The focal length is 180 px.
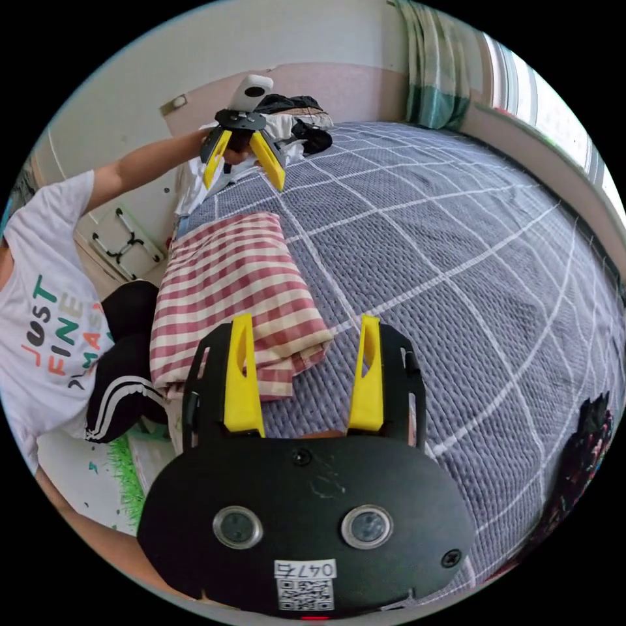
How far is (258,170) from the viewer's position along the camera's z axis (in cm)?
44.8

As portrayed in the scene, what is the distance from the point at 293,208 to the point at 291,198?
0.142 feet

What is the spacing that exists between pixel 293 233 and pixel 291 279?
5.61 inches

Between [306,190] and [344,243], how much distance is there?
0.663 feet

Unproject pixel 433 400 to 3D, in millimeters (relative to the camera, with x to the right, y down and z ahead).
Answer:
(123, 87, 155)

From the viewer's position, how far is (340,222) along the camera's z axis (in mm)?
297

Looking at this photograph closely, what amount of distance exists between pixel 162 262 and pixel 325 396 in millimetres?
1689

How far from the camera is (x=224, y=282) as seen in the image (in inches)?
8.06

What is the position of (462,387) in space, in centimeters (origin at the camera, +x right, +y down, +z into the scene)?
(16.2, 7.8, 15.4)

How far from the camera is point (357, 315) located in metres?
0.214

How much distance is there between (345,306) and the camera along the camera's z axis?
0.223 m

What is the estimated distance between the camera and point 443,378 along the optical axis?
0.536 ft

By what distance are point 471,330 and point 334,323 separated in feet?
0.587

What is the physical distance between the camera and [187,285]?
0.212 m

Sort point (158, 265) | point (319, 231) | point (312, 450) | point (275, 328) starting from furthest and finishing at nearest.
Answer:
point (158, 265)
point (319, 231)
point (275, 328)
point (312, 450)

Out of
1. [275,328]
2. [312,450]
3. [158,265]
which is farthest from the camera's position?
[158,265]

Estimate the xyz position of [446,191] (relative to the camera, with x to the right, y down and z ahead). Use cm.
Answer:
(32.6, -30.8, 32.0)

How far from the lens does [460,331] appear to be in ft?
0.599

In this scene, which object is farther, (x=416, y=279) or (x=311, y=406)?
(x=416, y=279)

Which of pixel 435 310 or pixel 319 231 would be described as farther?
pixel 319 231

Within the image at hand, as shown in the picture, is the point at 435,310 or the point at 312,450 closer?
the point at 312,450

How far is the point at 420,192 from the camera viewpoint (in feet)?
1.054

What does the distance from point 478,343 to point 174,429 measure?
42.5 cm
